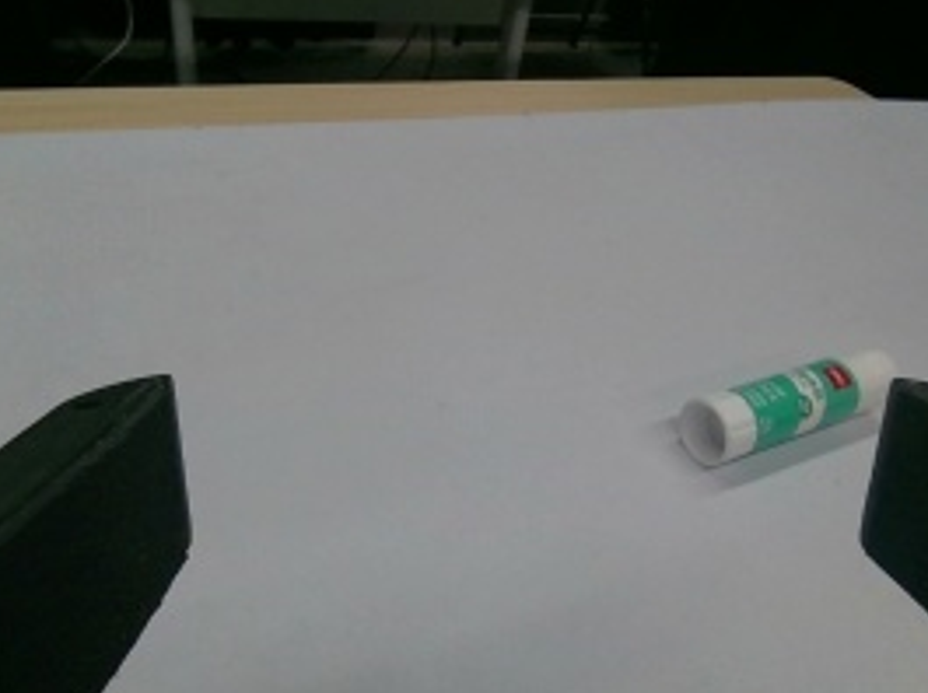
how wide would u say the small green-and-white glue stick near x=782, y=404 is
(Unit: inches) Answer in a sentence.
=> Edge to edge, the small green-and-white glue stick near x=782, y=404 spans 1.0 in.
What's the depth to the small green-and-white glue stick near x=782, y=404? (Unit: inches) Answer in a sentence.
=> In camera coordinates, the small green-and-white glue stick near x=782, y=404 has a depth of 11.0 in.
